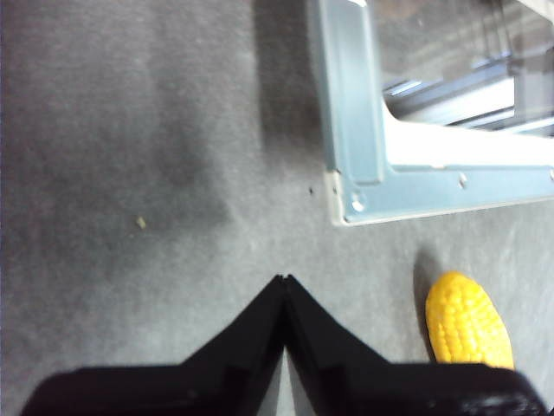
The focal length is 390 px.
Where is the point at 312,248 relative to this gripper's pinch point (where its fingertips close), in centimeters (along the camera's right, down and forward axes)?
(1.3, -1.0, 7.4)

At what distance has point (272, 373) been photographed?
9.8 centimetres

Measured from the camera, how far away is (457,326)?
23.0 centimetres

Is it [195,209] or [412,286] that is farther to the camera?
[412,286]

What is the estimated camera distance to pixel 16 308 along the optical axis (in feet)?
0.400

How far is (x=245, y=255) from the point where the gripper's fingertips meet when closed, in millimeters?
54

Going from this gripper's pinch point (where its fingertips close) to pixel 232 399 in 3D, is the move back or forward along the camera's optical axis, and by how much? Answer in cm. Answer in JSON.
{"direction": "back", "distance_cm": 6.2}

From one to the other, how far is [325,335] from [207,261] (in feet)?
0.275

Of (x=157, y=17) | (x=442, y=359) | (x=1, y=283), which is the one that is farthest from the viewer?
(x=442, y=359)

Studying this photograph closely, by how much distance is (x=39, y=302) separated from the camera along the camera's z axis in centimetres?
12.6

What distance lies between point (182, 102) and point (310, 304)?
0.315ft

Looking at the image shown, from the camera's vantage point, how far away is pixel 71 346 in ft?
0.430

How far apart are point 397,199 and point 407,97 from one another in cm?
11.4

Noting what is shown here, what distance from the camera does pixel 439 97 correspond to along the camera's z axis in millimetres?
266

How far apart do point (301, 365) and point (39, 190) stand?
9.8cm

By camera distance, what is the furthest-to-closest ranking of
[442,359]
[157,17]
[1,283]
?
1. [442,359]
2. [157,17]
3. [1,283]

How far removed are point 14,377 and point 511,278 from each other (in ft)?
1.160

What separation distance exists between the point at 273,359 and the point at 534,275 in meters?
0.360

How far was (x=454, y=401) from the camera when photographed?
5.2 centimetres

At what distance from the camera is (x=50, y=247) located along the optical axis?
128 mm

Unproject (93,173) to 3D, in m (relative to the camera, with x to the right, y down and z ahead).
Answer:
(-0.065, -0.012, 0.135)

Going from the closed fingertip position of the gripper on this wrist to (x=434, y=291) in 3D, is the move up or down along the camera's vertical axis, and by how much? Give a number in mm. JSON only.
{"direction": "down", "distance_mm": 21}

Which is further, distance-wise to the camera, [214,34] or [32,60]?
[214,34]

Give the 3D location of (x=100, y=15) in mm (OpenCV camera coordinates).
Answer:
(-64, -67, 137)

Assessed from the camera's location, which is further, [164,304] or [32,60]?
[164,304]

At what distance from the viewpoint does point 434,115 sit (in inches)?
10.30

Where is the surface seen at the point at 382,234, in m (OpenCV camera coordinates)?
(0.058, 0.015, 0.230)
